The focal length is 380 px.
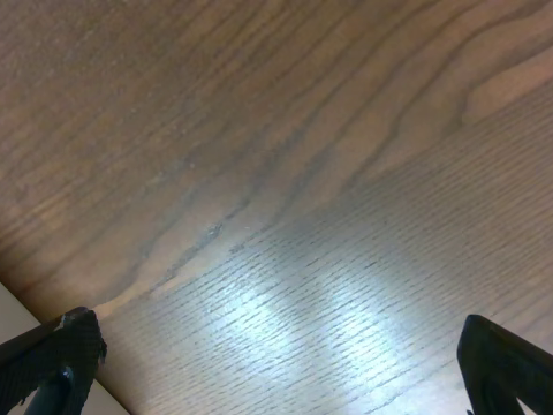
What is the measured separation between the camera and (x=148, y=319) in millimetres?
256

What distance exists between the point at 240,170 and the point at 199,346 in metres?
0.132

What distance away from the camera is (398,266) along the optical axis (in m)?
0.244

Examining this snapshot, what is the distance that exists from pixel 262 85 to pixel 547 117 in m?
0.165

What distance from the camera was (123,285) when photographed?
9.74 inches

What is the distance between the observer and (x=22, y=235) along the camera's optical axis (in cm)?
23.5

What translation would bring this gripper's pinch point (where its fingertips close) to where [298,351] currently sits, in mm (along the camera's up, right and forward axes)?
(-68, 17, 171)

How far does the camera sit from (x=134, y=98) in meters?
0.209

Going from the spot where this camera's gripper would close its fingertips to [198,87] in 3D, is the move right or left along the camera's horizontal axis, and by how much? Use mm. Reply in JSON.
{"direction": "left", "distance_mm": 42}

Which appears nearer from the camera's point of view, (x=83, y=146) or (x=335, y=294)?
(x=83, y=146)

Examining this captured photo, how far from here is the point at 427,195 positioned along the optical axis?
0.750 feet

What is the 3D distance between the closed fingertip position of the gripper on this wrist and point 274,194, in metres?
0.139

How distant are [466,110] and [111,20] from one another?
0.660ft

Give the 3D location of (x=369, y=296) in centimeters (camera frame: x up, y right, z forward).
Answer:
(-6.0, 6.2, 25.2)

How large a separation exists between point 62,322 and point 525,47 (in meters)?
0.246

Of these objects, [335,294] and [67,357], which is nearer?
[67,357]

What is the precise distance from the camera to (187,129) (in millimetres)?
215

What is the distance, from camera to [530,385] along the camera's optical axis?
6.9 centimetres

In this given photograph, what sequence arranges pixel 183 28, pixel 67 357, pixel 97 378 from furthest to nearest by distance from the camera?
pixel 97 378
pixel 183 28
pixel 67 357

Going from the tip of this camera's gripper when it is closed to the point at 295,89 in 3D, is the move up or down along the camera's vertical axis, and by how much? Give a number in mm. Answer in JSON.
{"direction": "up", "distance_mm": 100}

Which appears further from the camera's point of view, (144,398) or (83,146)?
(144,398)

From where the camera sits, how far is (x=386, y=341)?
0.866 ft

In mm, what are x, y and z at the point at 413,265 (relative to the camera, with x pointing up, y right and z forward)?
(-38, 89, 244)

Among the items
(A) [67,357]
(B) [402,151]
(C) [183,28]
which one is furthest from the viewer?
(B) [402,151]

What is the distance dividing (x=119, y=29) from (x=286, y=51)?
0.295ft

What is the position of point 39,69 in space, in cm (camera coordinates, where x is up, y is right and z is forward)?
(7.6, -13.1, 20.3)

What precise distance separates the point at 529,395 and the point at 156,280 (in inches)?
8.58
